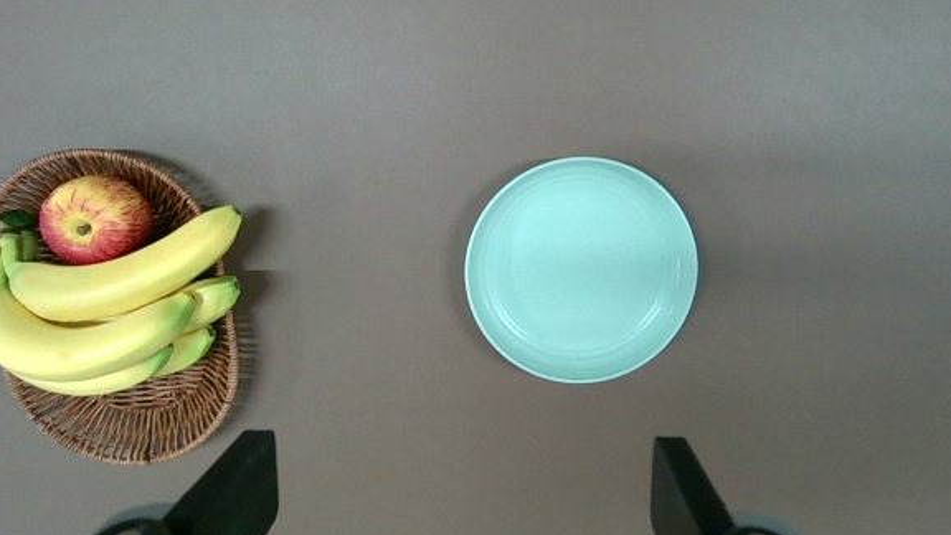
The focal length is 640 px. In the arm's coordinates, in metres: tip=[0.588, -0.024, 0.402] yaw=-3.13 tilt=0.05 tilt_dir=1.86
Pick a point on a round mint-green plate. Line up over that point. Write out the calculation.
Round mint-green plate: at (583, 258)
Where the gripper would land: (487, 240)
Offset right in the picture ≈ 0.084 m
Offset up in the picture ≈ -0.018 m
Picture right, in the arm's axes = (cos(yaw), sin(yaw)) = (cos(-3.13), sin(-3.13)) = (-1.000, -0.012)
Picture up, in the arm's axes = (-sin(yaw), cos(yaw)) = (0.012, -1.000)
Move = offset right · picture right + offset up · picture up = 0.084 · (-1.000, -0.012) + (-0.018) · (0.012, -1.000) = (-0.084, 0.017) m
New position = tip + move = (0.588, -0.024) + (-0.084, 0.017) = (0.504, -0.007) m
Distance to move = √((-0.084)² + 0.017²) = 0.086 m
Lined up before the move (within 0.02 m)? 0.086 ≥ 0.02, so no
